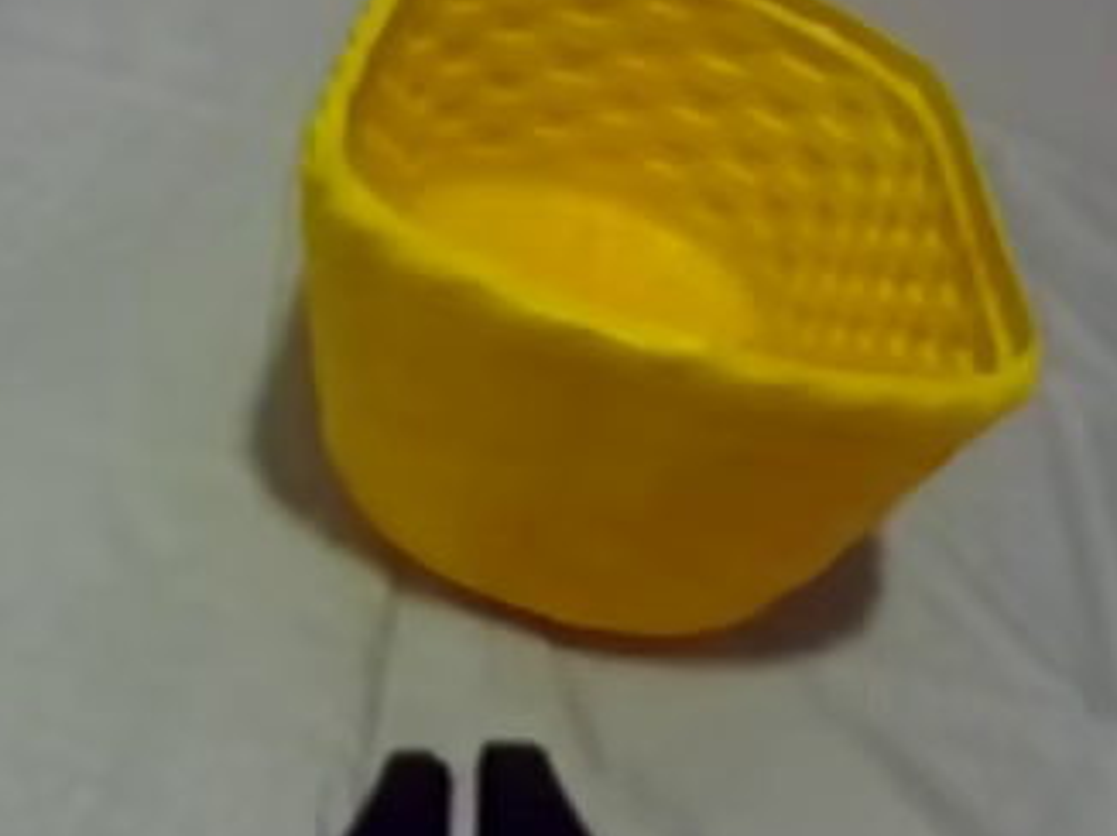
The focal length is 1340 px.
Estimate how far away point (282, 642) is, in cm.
31.8
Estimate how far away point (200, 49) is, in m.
0.485
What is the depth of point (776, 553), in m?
0.314
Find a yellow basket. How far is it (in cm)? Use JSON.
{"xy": [570, 406], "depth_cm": 27.5}
